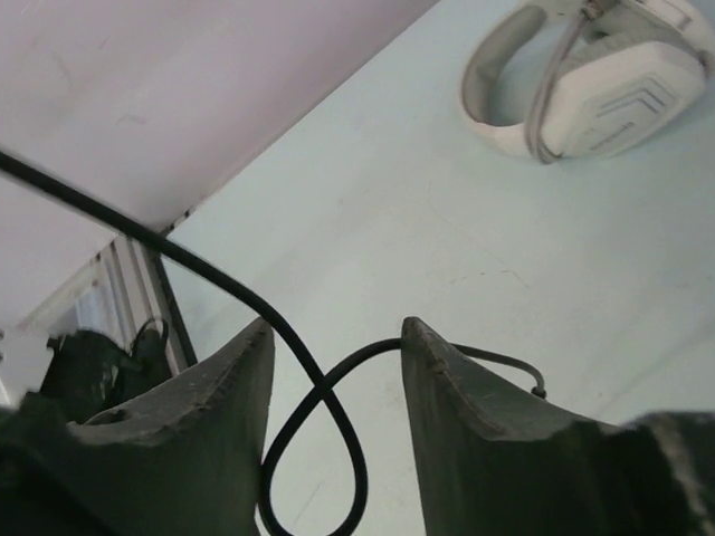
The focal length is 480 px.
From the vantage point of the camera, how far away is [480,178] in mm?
479

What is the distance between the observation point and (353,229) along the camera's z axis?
52.0 centimetres

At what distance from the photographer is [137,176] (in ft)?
2.217

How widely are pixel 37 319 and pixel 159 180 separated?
0.951ft

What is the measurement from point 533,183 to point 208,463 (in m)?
0.431

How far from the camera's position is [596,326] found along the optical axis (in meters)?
0.371

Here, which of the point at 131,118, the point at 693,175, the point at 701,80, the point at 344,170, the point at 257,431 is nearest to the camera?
the point at 257,431

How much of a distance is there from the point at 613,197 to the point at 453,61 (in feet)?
0.873

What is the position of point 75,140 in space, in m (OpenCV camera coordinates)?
(-0.365, -0.165, 0.603)

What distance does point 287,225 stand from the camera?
56.9cm

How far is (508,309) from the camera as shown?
40.6cm

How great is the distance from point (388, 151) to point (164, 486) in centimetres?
52.0

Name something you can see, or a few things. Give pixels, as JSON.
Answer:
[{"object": "cord", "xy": [84, 203]}]

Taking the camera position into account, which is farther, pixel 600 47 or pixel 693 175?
pixel 693 175

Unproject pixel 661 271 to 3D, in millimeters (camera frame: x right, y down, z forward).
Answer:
(229, 3, 369)

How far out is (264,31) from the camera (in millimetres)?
632

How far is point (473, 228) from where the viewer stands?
0.457 meters
